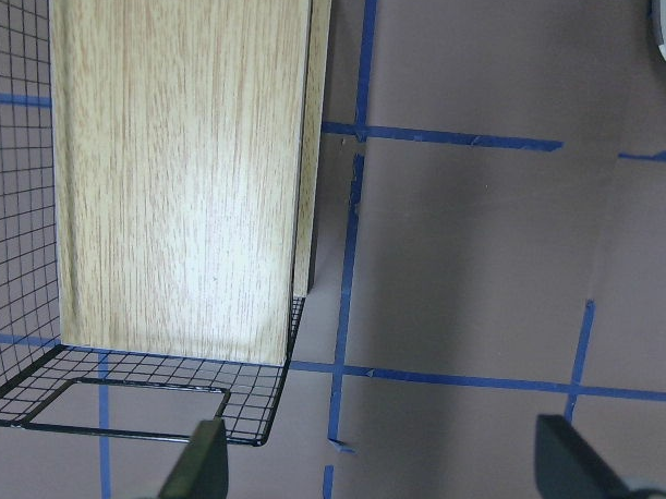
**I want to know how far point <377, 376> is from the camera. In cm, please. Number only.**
51.7

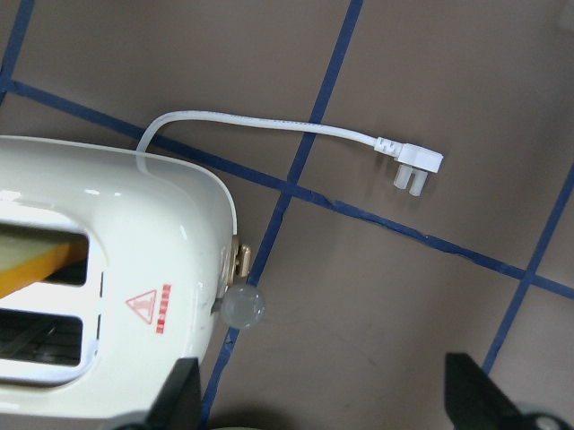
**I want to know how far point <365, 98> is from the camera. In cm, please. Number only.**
34.9

